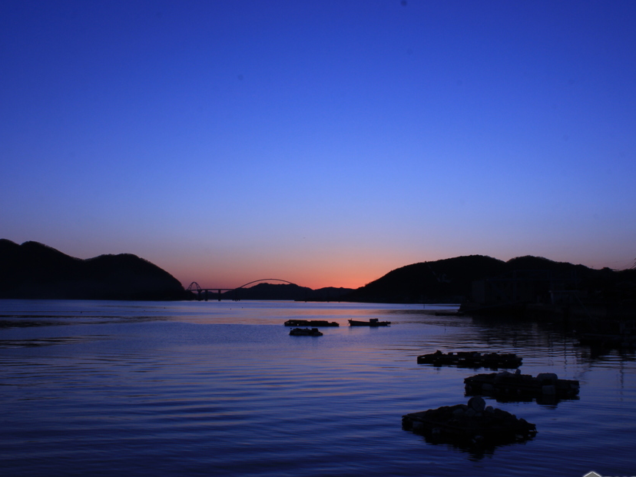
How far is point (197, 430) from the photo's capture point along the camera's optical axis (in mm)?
19782

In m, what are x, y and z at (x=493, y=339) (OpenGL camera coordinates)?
(21.04, -12.19, -69.70)

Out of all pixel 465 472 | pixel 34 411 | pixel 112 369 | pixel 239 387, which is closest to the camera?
pixel 465 472

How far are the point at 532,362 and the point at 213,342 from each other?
35961mm

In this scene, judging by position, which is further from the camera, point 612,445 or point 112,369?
point 112,369

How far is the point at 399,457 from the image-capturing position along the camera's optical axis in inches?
656

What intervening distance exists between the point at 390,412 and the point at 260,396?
21.7ft

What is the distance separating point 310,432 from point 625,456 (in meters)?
9.67

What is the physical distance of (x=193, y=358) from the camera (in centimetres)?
4675

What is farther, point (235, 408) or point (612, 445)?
point (235, 408)

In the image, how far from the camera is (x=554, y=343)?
62.9 metres

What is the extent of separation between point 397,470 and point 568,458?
5.34 m

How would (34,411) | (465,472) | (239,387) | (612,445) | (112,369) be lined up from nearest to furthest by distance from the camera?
(465,472) < (612,445) < (34,411) < (239,387) < (112,369)

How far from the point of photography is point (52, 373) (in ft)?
117

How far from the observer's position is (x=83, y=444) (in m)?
17.8

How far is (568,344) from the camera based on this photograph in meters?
61.5

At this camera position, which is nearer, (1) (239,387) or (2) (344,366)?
(1) (239,387)

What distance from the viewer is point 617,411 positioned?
2441cm

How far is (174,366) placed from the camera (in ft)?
134

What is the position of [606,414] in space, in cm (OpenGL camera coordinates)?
(1182, -722, -2375)

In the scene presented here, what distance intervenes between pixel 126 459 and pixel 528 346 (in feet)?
171

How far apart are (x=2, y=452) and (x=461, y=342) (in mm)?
54911

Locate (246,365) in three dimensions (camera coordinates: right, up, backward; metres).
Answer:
(-5.05, -9.04, -41.55)
